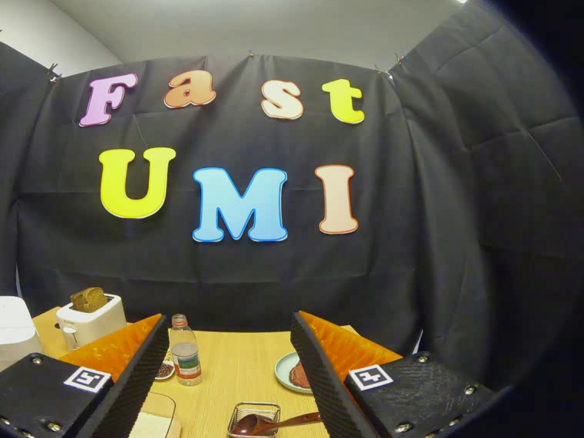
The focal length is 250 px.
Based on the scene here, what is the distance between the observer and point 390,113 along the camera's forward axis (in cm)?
103.5

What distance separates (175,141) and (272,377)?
3.148 ft

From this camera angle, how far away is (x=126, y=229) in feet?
2.544

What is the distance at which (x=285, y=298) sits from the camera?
879 millimetres

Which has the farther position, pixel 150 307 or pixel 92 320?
pixel 150 307

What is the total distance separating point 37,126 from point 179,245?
105.4 cm

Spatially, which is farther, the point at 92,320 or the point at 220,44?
the point at 220,44

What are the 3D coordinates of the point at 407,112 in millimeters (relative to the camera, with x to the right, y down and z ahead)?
(594, -557, 993)

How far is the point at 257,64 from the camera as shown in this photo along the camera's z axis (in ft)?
3.191

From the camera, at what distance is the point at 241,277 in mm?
858

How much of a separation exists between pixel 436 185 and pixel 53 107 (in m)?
1.801

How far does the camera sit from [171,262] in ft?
2.658

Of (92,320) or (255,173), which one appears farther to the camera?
(255,173)

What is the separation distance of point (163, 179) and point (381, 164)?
89.6 cm

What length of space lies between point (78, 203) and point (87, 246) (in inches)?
8.18

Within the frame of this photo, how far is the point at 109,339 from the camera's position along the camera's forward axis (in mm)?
85

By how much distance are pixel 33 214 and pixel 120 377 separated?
118.2cm

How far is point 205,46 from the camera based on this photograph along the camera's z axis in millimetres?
1908

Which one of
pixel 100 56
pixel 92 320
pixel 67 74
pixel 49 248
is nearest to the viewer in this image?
pixel 92 320

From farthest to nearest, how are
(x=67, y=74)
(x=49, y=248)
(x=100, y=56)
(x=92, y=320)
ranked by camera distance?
(x=100, y=56), (x=67, y=74), (x=49, y=248), (x=92, y=320)

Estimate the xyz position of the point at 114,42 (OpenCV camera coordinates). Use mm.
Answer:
(-1759, -2286, 1480)

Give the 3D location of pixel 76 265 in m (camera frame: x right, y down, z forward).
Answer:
(-0.854, 0.233, 0.700)

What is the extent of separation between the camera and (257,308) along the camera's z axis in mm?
857
